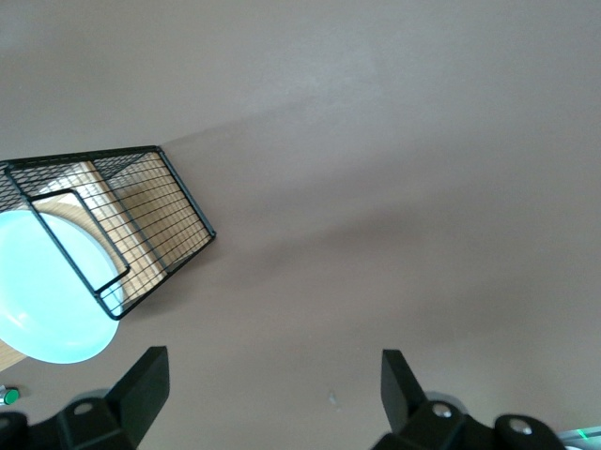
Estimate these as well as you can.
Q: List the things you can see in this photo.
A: wire basket, round plate, gripper fingers, wooden surface
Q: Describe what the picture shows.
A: A black wire basket sits next to a pale blue round dish on a plain grey surface, with two dark gripper fingers at the bottom edge.
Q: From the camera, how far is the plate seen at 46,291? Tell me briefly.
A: About 42.1 cm.
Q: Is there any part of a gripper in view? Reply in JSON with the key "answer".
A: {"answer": "yes"}
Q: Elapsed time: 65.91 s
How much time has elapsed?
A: The elapsed time is 65.91 s.
